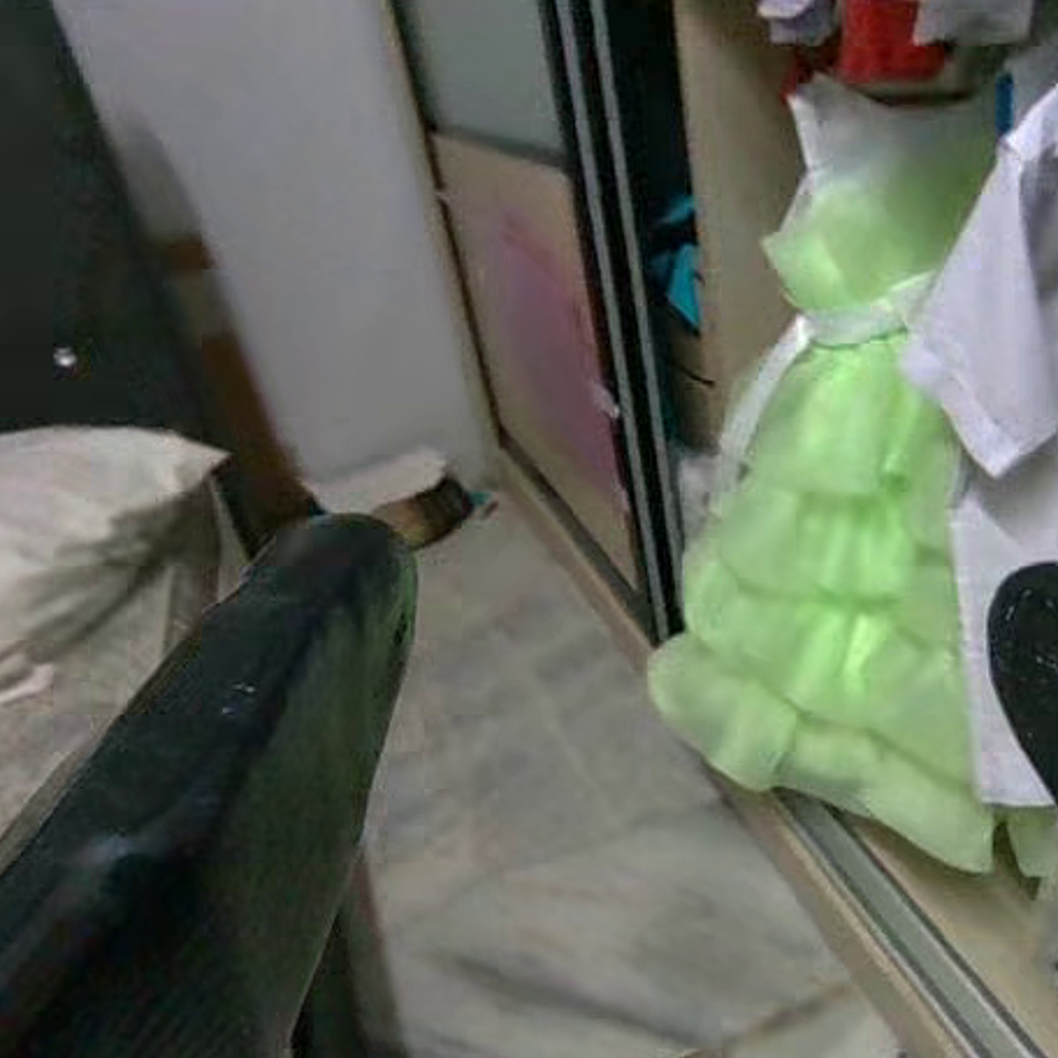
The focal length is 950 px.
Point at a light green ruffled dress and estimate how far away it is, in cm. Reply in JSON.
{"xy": [810, 678], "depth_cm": 82.7}
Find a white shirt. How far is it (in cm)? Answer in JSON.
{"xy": [1005, 349], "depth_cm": 56.8}
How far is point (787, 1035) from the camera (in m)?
0.849
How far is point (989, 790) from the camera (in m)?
0.656
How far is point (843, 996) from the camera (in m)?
0.874
